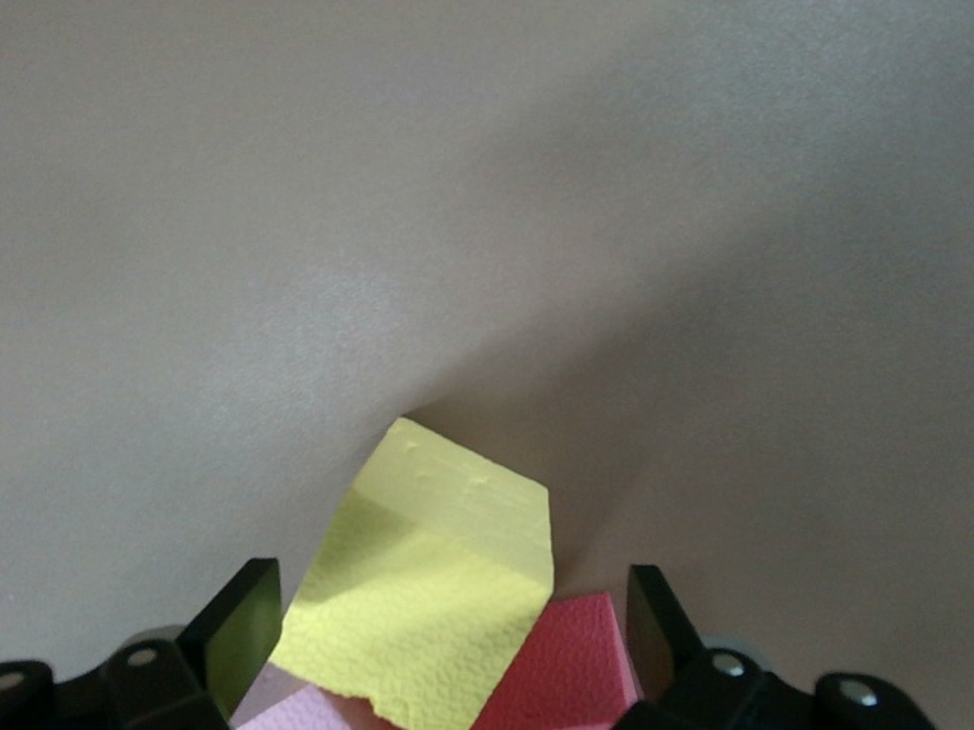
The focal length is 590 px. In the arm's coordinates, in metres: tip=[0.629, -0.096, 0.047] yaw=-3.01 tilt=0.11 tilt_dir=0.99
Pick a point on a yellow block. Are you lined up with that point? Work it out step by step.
Yellow block: at (436, 593)
Spot straight below the gripper: (454, 594)
Error right in the picture ≈ -0.003 m
Error up in the picture ≈ 0.006 m
Picture right, in the arm's axes = (cos(yaw), sin(yaw)) = (cos(-3.01), sin(-3.01)) = (-0.991, -0.131)
Picture up, in the arm's axes = (-sin(yaw), cos(yaw)) = (0.131, -0.991)
Move = error right × picture right + error up × picture up = -0.003 × (-0.991, -0.131) + 0.006 × (0.131, -0.991) = (0.004, -0.006) m
Goal = tip + move = (0.629, -0.096) + (0.004, -0.006) = (0.633, -0.102) m
Distance to move = √(0.004² + (-0.006)²) = 0.007 m
Lined up (within 0.02 m)? 0.007 < 0.02, so yes
